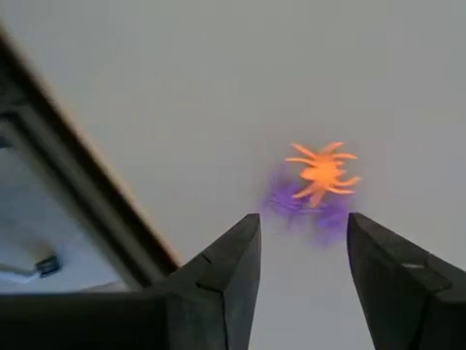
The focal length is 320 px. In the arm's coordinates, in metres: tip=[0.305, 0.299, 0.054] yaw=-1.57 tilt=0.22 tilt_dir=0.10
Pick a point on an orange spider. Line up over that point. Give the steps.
Orange spider: pixel (322, 175)
Where the gripper would land: (300, 192)
Offset right in the picture ≈ 0.012 m
Offset up in the picture ≈ 0.009 m
Picture right, in the arm's axes = (cos(yaw), sin(yaw)) = (cos(-1.57), sin(-1.57)) = (0.001, -1.000)
Picture up, in the arm's axes = (-sin(yaw), cos(yaw)) = (1.000, 0.001)
Move = offset right × picture right + offset up × picture up = 0.012 × (0.001, -1.000) + 0.009 × (1.000, 0.001) = (0.009, -0.012) m
New position = tip + move = (0.305, 0.299) + (0.009, -0.012) = (0.314, 0.287) m
Length of the move = √(0.009² + (-0.012)²) = 0.015 m
Lined up already (within 0.02 m)? 0.015 < 0.02, so yes
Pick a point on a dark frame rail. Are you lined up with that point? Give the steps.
Dark frame rail: pixel (75, 185)
Where the gripper would land: (300, 192)
Offset right in the picture ≈ -0.118 m
Offset up in the picture ≈ 0.005 m
Picture right, in the arm's axes = (cos(yaw), sin(yaw)) = (cos(-1.57), sin(-1.57)) = (0.001, -1.000)
Picture up, in the arm's axes = (-sin(yaw), cos(yaw)) = (1.000, 0.001)
Move = offset right × picture right + offset up × picture up = -0.118 × (0.001, -1.000) + 0.005 × (1.000, 0.001) = (0.005, 0.118) m
New position = tip + move = (0.305, 0.299) + (0.005, 0.118) = (0.310, 0.417) m
Length of the move = √(0.005² + 0.118²) = 0.118 m
Lined up (within 0.02 m)? 0.118 ≥ 0.02, so no
